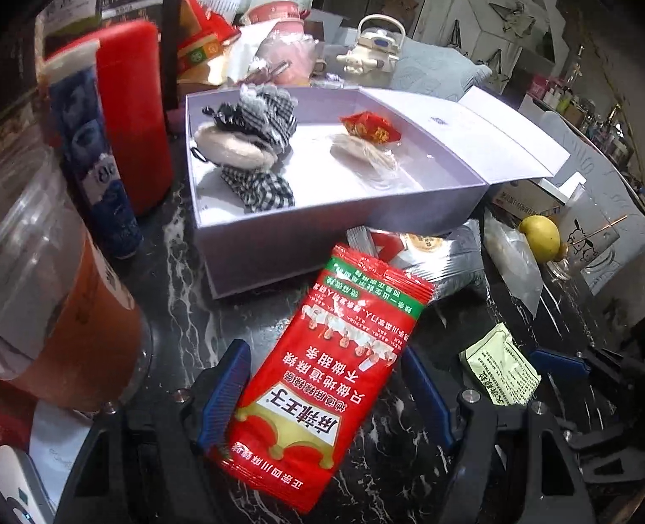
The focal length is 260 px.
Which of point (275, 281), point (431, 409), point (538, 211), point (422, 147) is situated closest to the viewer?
point (431, 409)

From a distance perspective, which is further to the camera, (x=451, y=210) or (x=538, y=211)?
(x=538, y=211)

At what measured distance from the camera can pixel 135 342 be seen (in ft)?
0.32

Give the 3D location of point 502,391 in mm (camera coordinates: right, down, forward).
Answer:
(119, 83, 123)

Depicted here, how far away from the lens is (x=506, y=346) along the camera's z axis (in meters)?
0.14

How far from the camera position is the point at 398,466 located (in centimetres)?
10.0

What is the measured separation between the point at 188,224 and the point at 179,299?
6.4 centimetres

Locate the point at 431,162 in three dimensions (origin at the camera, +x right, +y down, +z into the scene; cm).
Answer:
(11.0, -10.2, 23.2)

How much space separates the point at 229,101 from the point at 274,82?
7.5cm

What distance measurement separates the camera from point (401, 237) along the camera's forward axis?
0.462ft

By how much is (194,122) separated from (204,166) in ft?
0.25

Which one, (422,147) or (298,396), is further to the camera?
(422,147)

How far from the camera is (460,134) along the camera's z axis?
0.24m

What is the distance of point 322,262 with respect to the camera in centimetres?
16.4

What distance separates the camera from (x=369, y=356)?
0.359ft

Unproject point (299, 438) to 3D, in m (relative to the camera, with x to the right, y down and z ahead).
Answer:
(-0.010, 0.076, 0.093)

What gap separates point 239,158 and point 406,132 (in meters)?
0.19

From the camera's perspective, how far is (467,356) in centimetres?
14.0

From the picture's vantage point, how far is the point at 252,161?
0.545 ft

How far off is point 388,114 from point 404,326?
25.6 centimetres

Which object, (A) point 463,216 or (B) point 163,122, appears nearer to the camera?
(B) point 163,122

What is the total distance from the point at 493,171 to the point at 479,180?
3.4cm

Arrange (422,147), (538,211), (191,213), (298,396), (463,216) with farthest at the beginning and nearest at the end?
1. (538,211)
2. (422,147)
3. (463,216)
4. (191,213)
5. (298,396)
